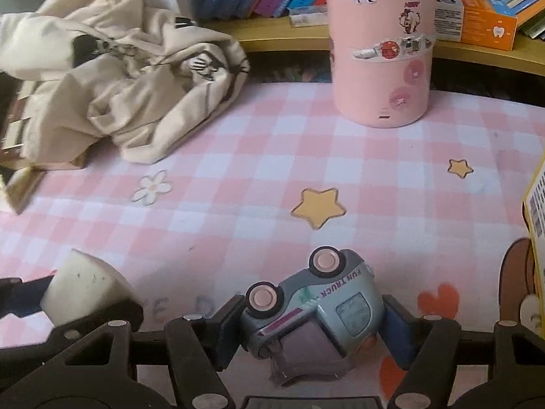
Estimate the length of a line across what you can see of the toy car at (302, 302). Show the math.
Real size ~ 4.9 cm
Edges: (246, 302), (383, 302)
Size in pixels = 383 - 246 = 137 px
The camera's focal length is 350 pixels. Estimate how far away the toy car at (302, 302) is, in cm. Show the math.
Depth = focal length * real size / size in pixels = 350 * 4.9 / 137 = 12.5 cm
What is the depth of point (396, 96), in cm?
25.1
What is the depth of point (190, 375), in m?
0.064
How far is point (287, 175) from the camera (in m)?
0.254
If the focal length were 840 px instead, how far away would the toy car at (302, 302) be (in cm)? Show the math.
Depth = focal length * real size / size in pixels = 840 * 4.9 / 137 = 30.0 cm
